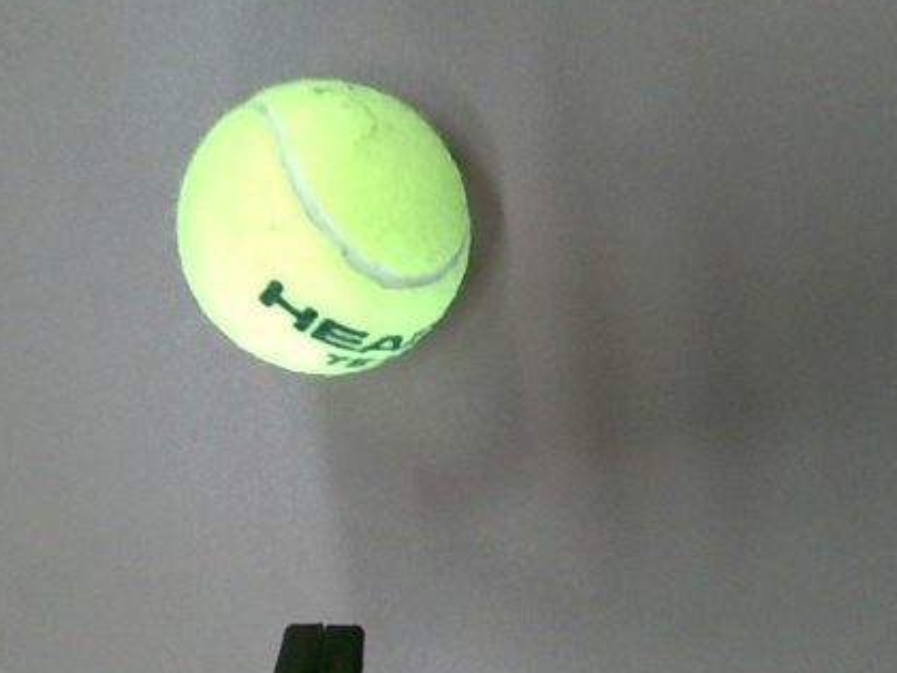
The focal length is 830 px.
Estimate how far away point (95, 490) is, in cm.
23.7
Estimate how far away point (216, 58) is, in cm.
21.3
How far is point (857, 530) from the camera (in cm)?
21.6
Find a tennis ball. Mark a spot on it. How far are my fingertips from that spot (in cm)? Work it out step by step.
Where the fingertips would meet: pixel (322, 672), depth: about 16.4 cm
Tennis ball: pixel (321, 201), depth: about 16.0 cm
Forward = object depth - fingertip depth = 16.0 - 16.4 = -0.4 cm
Right of the fingertips: about 0.0 cm
Down from the fingertips: about -9.3 cm
Total distance = sqrt(forward^2 + right^2 + down^2) = sqrt((-0.4)^2 + 0.0^2 + (-9.3)^2) = 9.3 cm
